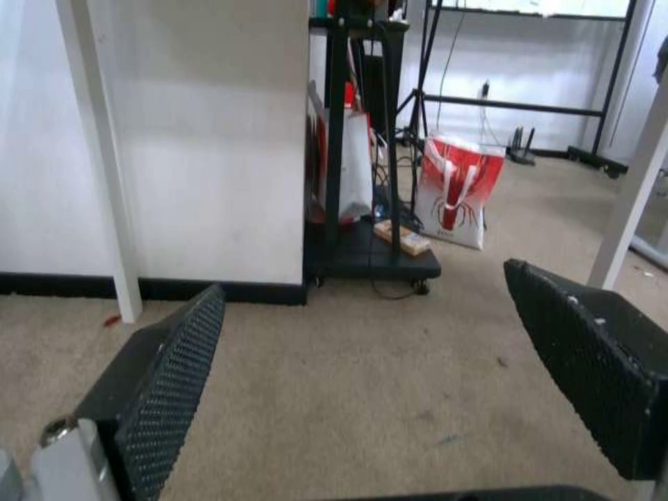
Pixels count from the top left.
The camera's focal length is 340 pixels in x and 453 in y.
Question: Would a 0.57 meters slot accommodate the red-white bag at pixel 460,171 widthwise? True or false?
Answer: True.

